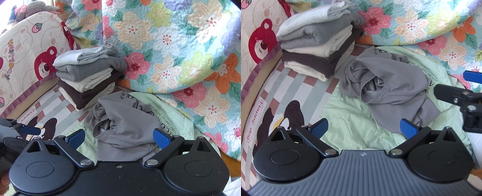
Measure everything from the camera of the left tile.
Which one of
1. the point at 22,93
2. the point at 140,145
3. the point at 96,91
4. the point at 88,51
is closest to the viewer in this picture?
the point at 140,145

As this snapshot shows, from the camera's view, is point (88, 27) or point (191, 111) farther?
point (88, 27)

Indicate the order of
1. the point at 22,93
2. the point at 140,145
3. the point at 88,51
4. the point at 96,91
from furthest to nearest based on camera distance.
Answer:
1. the point at 22,93
2. the point at 96,91
3. the point at 88,51
4. the point at 140,145

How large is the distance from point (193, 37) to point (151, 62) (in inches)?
9.04

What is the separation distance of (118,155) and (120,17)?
550 millimetres

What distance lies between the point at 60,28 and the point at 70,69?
0.488 m

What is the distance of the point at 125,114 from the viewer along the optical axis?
1.153 feet

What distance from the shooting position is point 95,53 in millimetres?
399

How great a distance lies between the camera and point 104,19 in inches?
17.01

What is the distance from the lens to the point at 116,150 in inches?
13.25

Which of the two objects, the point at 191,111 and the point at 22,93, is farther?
the point at 22,93

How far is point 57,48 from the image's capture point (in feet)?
2.050

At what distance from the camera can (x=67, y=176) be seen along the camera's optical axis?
0.043 metres

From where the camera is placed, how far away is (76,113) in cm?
52.4

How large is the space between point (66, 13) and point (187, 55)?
1020 millimetres

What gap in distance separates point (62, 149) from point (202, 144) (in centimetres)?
11.0

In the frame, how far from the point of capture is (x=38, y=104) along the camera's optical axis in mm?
634

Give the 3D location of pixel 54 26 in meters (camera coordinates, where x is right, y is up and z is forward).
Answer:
(-0.430, 0.521, 0.541)

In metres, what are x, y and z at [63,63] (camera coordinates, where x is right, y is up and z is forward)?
(-0.219, 0.161, 0.399)

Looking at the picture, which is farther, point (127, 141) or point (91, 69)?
point (91, 69)

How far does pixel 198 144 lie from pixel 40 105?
2.639 feet

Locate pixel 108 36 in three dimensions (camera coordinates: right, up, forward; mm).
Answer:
(-44, 338, 500)

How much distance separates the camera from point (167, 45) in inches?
14.88
